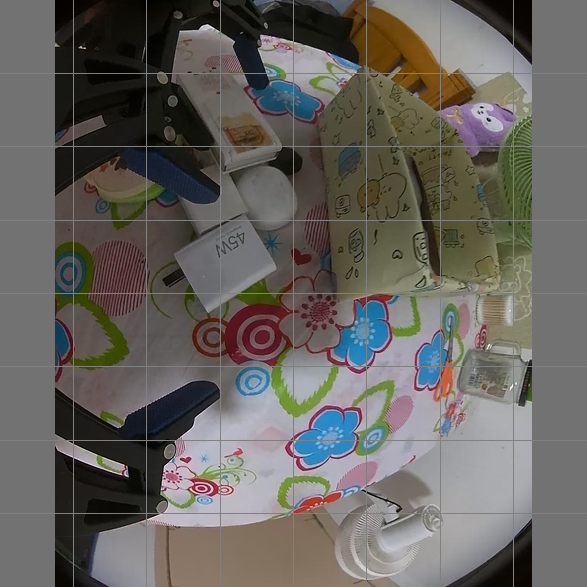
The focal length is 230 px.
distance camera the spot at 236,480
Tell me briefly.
156 mm from the camera.
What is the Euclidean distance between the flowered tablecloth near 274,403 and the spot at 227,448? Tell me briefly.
approx 61 mm
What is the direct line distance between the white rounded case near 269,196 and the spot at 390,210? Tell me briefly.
roughly 89 mm
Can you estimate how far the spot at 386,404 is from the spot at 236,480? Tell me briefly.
Roughly 178 mm in a straight line.
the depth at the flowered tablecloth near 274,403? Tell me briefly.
It's roughly 172 mm from the lens.
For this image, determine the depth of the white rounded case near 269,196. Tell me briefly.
That's 159 mm.
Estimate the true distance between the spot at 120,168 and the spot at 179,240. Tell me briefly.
About 81 mm.
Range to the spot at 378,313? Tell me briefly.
Estimated at 209 mm.
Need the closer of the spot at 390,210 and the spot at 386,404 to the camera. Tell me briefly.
That's the spot at 390,210.
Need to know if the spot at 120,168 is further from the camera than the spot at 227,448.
no
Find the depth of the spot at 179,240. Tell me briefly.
155 mm, roughly.
